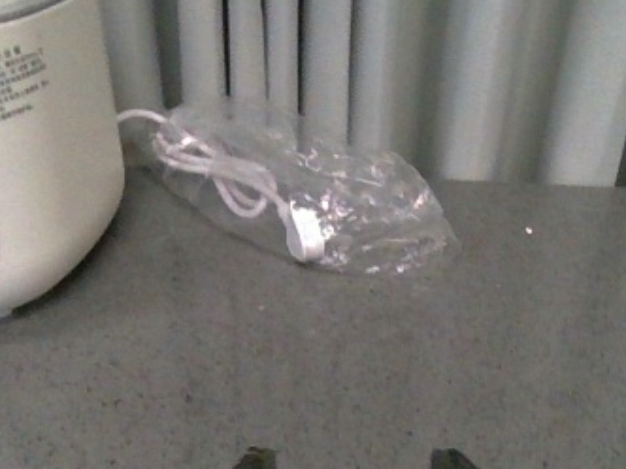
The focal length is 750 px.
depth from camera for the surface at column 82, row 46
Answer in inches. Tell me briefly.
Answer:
Looks like 16.4 inches.
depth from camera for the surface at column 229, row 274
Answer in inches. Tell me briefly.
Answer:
Looks like 18.8 inches.
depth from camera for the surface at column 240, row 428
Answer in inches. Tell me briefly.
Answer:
Looks like 13.6 inches.
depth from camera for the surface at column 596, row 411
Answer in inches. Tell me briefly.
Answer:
Looks like 14.4 inches.
